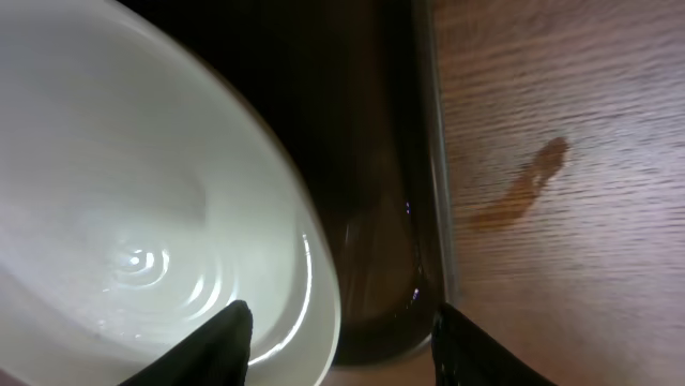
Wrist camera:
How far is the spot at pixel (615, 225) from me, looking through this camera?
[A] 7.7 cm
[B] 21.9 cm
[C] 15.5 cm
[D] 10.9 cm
[D]
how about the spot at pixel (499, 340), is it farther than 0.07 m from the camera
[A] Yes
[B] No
[A]
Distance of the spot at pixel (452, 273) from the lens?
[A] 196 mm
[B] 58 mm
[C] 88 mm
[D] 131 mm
[D]
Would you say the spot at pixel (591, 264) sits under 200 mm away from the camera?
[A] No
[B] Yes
[B]
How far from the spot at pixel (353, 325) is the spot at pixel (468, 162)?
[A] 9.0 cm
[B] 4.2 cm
[A]
